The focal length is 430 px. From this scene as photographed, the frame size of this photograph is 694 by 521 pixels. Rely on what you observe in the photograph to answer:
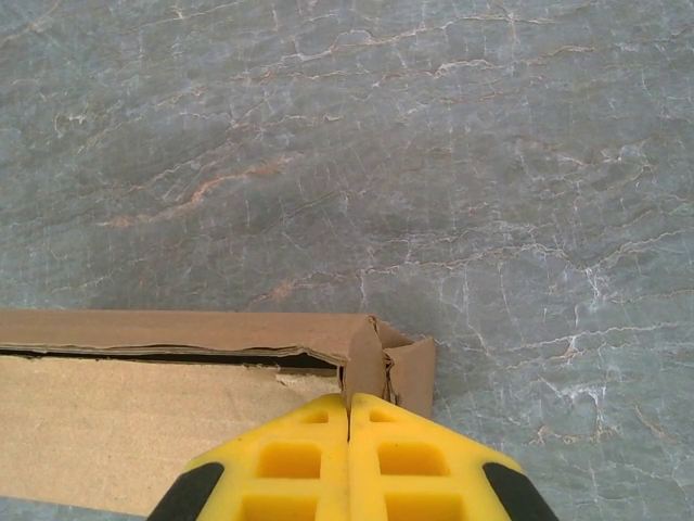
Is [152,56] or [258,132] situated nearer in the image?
[258,132]

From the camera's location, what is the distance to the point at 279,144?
13.44 inches

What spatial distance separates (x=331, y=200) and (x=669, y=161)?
8.87 inches

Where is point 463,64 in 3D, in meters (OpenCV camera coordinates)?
(0.085, -0.145, 0.319)

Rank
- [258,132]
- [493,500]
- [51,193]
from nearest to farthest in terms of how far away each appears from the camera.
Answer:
[493,500]
[258,132]
[51,193]

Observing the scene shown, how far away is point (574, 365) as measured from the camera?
255 mm

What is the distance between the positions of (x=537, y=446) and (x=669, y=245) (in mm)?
147

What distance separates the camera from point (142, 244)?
1.151ft

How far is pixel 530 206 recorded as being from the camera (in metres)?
0.283

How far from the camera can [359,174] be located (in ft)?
1.045

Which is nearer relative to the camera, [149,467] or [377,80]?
[149,467]

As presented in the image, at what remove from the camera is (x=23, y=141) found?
41.3cm

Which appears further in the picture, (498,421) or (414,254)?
(414,254)

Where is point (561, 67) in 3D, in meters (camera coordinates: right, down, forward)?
(0.150, -0.135, 0.300)

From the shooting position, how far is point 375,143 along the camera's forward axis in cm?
32.1

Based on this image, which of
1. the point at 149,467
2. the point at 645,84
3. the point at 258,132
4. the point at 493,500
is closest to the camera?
the point at 493,500

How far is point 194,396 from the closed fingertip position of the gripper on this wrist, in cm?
5.5

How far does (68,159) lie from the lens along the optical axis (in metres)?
0.394

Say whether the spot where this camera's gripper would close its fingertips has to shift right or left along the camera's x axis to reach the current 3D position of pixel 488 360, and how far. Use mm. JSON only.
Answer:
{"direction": "right", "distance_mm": 86}

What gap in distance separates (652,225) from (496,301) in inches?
4.20

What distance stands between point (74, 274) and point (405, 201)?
0.943 ft

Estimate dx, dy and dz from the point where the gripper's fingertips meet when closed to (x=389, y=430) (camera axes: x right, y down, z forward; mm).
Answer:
(6, -5, -19)

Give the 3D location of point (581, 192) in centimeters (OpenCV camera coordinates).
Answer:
(15.2, -4.2, 27.7)

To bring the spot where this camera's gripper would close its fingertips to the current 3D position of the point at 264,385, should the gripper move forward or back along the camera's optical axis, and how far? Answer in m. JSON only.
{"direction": "forward", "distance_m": 0.021}

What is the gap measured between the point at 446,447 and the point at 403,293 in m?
0.222

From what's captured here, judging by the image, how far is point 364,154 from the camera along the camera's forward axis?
0.321 metres

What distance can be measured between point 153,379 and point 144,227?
0.262m
